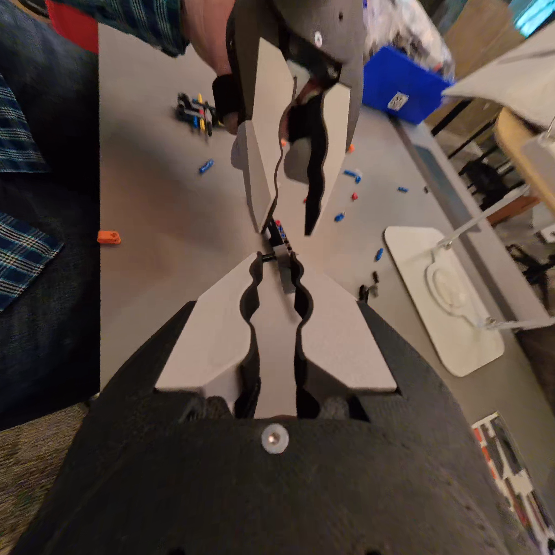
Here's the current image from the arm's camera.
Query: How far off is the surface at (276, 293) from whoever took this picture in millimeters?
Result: The depth is 240mm.
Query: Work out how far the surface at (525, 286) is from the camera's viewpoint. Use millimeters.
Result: 497mm or so.
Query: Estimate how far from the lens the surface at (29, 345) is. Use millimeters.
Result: Somewhere near 182mm.
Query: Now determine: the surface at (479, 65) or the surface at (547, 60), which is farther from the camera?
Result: The surface at (479, 65) lies farther out.
